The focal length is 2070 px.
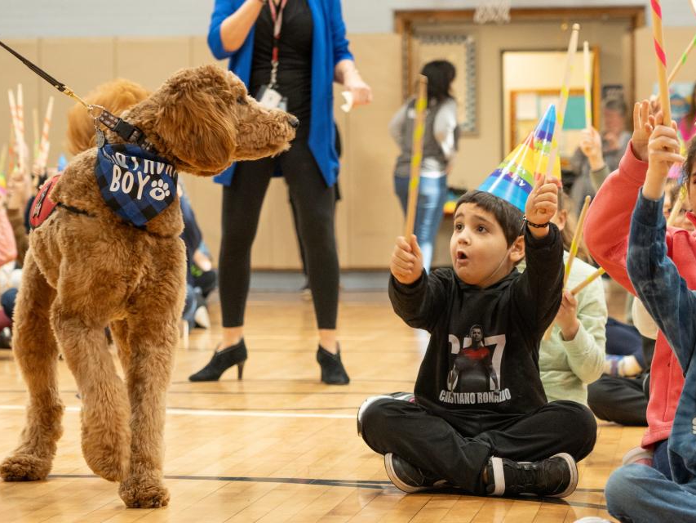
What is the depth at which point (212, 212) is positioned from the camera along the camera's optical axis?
56.0 ft

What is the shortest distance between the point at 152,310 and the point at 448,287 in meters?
0.78

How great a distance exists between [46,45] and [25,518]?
1350 cm

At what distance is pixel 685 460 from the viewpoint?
142 inches

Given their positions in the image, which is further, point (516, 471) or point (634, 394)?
point (634, 394)

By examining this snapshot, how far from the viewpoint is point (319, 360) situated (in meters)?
7.75

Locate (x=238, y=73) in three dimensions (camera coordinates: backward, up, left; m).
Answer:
(-7.58, 0.69, 0.40)

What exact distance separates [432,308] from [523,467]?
50 centimetres

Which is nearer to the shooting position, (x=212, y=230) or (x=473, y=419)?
(x=473, y=419)

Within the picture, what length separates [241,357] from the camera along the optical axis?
7.73 m

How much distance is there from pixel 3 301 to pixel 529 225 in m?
6.22

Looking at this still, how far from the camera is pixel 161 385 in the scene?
4.51m

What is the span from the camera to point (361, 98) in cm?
709

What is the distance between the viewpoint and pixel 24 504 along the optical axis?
4.39 metres

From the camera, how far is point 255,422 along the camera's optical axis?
630 cm

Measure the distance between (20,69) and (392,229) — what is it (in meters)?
3.43

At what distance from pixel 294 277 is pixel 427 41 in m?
2.39

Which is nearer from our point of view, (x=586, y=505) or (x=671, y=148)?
(x=671, y=148)

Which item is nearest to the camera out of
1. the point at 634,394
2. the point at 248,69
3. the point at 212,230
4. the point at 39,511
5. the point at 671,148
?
the point at 671,148

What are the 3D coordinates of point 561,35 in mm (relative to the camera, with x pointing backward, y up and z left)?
(-18281, 1990, -1886)

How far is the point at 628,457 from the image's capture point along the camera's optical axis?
441 centimetres

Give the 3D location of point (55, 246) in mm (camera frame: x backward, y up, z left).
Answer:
(-4516, 33, 637)

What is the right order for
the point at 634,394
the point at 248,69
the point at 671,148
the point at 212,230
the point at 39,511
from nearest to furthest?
the point at 671,148 < the point at 39,511 < the point at 634,394 < the point at 248,69 < the point at 212,230
